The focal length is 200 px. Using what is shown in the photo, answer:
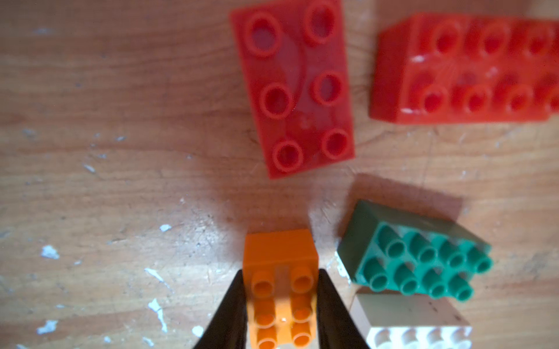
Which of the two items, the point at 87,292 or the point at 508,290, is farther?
the point at 508,290

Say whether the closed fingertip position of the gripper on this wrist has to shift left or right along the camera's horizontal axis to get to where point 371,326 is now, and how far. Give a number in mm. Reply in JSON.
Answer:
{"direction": "right", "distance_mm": 46}

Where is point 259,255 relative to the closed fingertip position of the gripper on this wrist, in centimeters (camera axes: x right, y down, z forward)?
(-1.0, -1.6, -1.2)

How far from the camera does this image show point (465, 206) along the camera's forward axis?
0.11 meters

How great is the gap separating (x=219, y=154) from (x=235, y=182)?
0.044 feet

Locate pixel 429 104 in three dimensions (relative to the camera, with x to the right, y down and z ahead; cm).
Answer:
(5.1, -2.1, 6.8)

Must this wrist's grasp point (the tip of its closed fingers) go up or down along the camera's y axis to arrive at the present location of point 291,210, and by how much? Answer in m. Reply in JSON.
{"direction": "up", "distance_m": 0.032}

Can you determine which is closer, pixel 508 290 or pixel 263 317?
pixel 263 317

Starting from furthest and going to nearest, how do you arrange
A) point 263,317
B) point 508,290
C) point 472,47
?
point 508,290 > point 263,317 > point 472,47

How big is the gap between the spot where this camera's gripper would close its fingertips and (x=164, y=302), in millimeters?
64

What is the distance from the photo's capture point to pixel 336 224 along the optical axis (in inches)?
3.94

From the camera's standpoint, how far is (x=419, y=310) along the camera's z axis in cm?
11.4

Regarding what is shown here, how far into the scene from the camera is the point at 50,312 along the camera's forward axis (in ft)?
0.31

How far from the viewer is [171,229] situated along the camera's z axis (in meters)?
0.09

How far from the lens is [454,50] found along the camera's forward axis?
0.06 meters

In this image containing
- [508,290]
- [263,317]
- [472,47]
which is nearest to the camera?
[472,47]

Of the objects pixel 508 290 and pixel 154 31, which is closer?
pixel 154 31

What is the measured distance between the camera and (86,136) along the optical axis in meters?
0.07

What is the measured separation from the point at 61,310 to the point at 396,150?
0.18 m

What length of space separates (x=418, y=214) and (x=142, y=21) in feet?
0.47

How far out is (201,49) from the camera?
0.07m

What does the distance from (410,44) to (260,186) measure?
0.07 m

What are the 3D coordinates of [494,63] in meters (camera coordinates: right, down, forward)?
(0.070, -0.033, 0.064)

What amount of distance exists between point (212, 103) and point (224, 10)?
1.15 inches

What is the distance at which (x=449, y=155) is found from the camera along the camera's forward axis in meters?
0.10

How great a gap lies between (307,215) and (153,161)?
7.1cm

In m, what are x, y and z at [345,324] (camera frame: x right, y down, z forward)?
(0.021, 0.048, 0.064)
